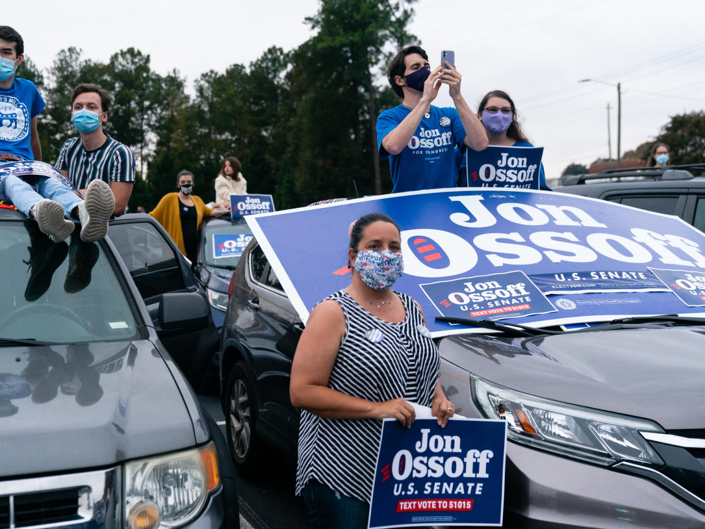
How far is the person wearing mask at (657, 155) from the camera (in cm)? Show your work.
Endpoints: (658, 142), (658, 167)
Actual span ≈ 31.9 cm
Span in the image = 167 − 142 = 25 px
Focal length ≈ 760 px
Distance from the camera = focal length × actual span ÷ span in the image = 760 × 31.9 ÷ 25 = 969.8 cm
